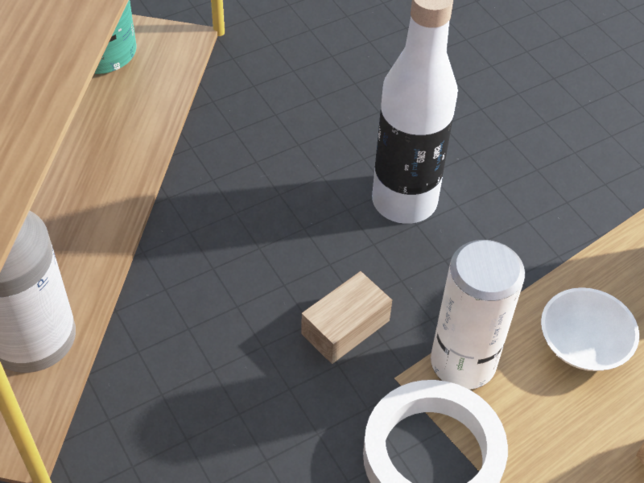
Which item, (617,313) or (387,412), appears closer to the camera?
(387,412)

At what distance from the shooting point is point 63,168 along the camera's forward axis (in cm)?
95.3

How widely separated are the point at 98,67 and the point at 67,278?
0.792ft

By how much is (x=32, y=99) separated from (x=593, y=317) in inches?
18.88

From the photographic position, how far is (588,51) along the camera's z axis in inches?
42.38

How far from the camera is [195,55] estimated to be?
1048 mm

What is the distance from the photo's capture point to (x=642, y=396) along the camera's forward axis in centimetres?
83.2

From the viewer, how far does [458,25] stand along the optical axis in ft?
3.596

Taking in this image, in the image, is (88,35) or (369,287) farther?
(369,287)

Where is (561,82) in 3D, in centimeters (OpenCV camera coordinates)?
(24.0, -15.9, 104.8)

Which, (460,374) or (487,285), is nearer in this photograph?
(487,285)

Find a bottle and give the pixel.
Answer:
(415,118)

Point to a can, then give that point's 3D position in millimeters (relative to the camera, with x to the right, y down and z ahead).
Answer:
(476, 312), at (109, 50, 742)

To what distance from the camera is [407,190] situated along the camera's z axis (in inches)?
35.31

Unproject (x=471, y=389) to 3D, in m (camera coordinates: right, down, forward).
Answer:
(0.118, 0.117, 0.827)

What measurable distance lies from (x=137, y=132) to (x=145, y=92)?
0.053 metres

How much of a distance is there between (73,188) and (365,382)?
321mm

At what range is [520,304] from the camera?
0.883 m

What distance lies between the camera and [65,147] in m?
0.969
